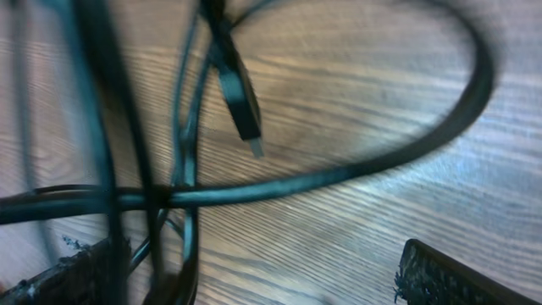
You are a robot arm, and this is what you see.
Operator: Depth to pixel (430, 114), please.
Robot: About 17.5 cm.
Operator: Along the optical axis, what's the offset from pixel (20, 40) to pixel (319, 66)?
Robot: About -27.6 cm.
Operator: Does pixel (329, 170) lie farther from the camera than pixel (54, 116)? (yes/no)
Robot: No.
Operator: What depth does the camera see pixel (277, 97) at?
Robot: About 23.0 cm.
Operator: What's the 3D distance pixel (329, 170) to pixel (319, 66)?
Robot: About 8.3 cm.
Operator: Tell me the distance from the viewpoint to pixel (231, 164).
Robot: About 23.9 cm.
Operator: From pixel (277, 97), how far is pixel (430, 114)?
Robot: About 11.3 cm.
